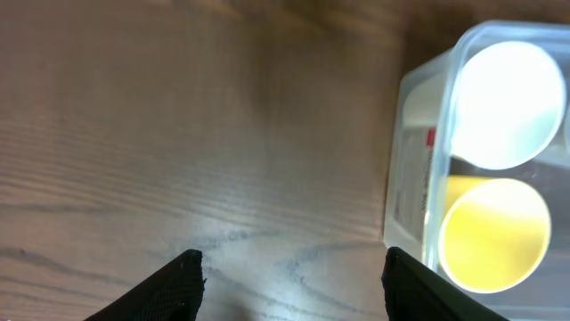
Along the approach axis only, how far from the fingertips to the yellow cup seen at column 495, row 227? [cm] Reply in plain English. Projected onto the approach axis, the distance from the fingertips to the yellow cup seen at column 495, row 227 comes to 10.3 cm.
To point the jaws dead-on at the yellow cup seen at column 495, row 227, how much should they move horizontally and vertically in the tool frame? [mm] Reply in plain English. The alignment correction needed for the yellow cup seen at column 495, row 227 in the gripper's own frame is 159 mm right and 69 mm down.
